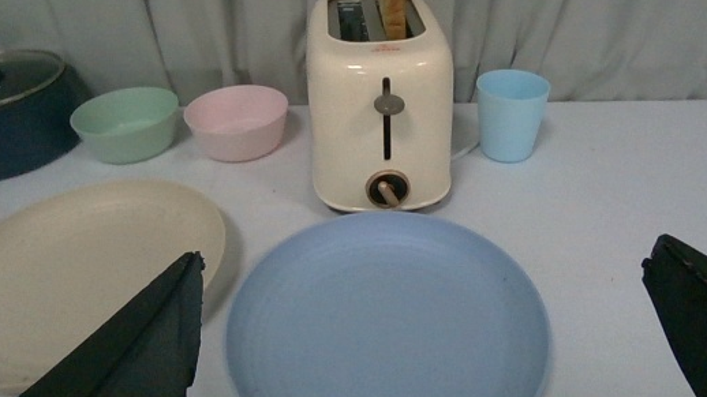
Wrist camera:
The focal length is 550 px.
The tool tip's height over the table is 26.4 centimeters.
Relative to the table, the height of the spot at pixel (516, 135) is 3.6 centimeters.
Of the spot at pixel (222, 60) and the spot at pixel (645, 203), the spot at pixel (645, 203) is lower.
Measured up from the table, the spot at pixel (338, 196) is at 3.0 centimeters.
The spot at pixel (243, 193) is 0.0 centimeters above the table.
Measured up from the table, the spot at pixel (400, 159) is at 7.0 centimeters.
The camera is 33.5 centimeters above the table.
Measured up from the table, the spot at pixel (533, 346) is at 1.9 centimeters.
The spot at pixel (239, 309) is 2.2 centimeters above the table.
